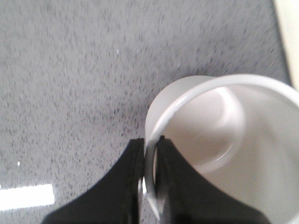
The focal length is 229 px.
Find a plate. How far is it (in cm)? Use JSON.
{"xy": [287, 37], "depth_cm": 24.2}
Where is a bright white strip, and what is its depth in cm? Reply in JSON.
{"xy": [25, 197], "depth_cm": 29.3}
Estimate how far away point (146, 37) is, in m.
0.278
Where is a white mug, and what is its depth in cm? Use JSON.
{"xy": [224, 139], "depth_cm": 20.0}
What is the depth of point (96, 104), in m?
0.284
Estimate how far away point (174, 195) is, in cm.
7.1
